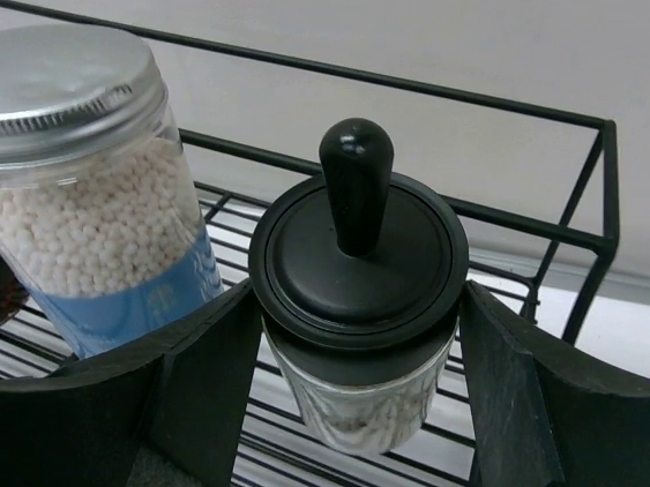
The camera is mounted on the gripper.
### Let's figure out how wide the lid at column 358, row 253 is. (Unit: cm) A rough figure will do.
6 cm

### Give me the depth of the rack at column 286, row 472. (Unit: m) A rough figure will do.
0.31 m from the camera.

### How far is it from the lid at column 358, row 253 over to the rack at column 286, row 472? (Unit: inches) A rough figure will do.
About 10 in.

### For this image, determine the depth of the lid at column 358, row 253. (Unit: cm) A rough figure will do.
I'd say 12 cm.

